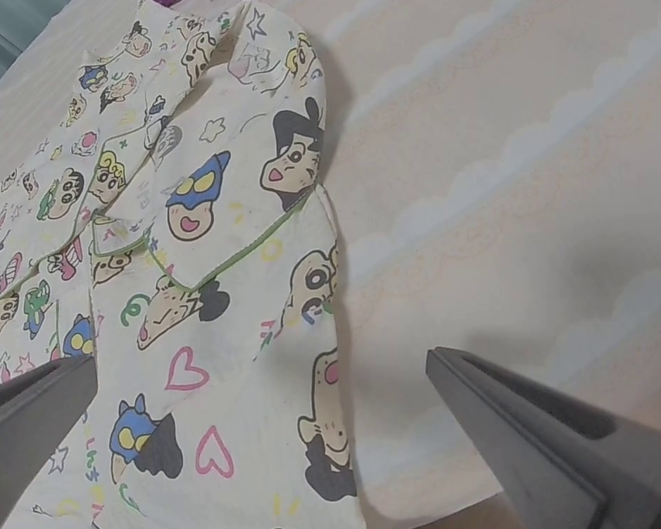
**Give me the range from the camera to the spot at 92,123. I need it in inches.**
around 12.4 in

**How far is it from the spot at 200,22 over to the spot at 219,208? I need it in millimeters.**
around 227 mm

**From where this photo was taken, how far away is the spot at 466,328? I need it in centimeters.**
around 14.2 cm

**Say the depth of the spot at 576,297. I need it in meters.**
around 0.129 m

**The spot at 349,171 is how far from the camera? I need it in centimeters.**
around 18.1 cm

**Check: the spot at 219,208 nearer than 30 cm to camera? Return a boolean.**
true

